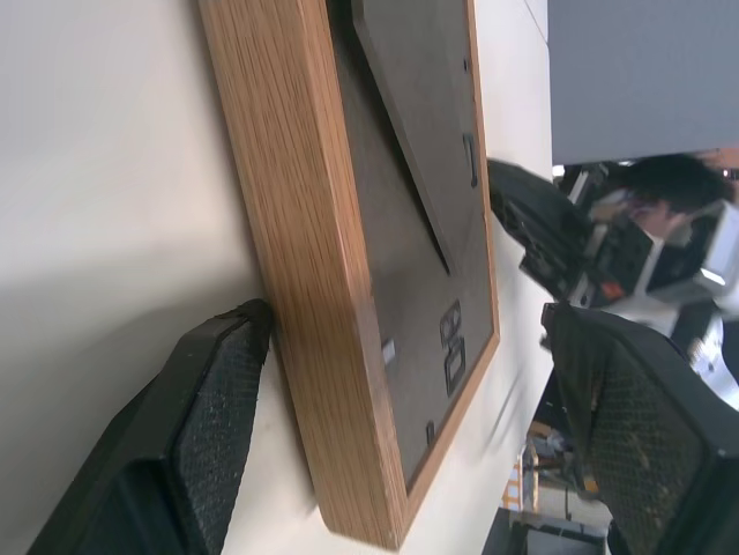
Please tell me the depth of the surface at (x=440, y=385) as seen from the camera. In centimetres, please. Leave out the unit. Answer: 14.0
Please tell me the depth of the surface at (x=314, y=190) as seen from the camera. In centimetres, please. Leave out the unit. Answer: 8.5
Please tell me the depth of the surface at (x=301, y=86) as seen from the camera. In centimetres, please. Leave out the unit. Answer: 7.9
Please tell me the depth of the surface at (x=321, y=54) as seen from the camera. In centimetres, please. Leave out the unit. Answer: 8.0
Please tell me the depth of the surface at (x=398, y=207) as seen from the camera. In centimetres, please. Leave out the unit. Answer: 10.9
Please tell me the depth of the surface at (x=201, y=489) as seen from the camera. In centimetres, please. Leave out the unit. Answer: 6.4
